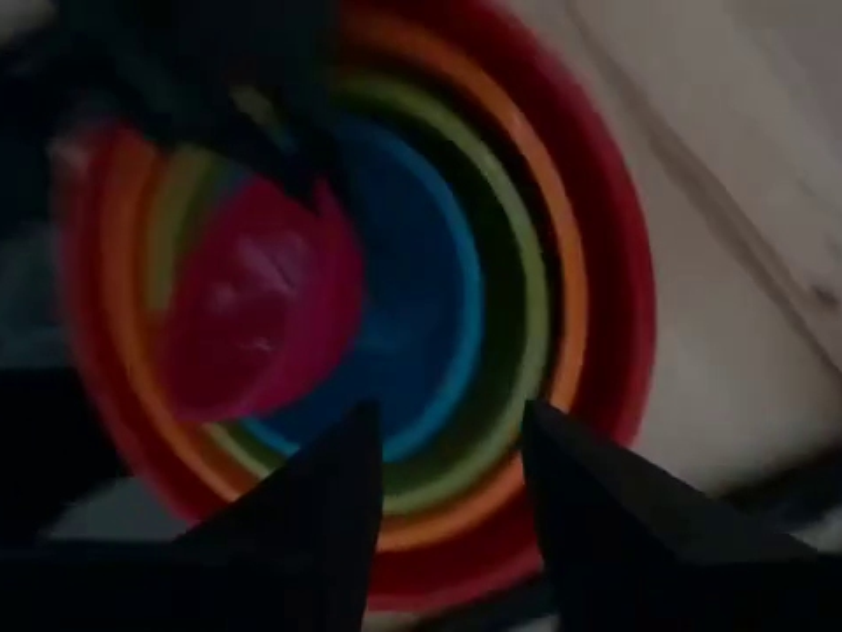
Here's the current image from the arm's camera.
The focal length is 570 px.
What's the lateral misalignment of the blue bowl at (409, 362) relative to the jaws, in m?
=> left: 0.006 meters
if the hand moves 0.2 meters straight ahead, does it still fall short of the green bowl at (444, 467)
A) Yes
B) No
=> B
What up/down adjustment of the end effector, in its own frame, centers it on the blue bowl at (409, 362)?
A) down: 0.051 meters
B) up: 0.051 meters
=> A
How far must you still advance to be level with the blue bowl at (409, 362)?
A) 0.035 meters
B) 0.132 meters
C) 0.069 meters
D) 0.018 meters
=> B
